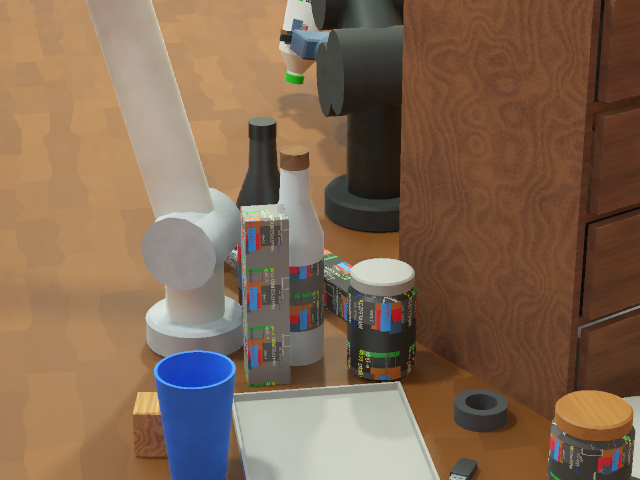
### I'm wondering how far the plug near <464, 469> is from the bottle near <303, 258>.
about 0.3 m

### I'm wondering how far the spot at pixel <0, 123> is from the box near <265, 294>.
about 0.9 m

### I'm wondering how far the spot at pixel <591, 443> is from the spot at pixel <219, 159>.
about 1.1 m

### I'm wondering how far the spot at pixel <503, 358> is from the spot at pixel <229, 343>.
about 0.3 m

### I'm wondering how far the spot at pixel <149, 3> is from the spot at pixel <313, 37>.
about 0.8 m

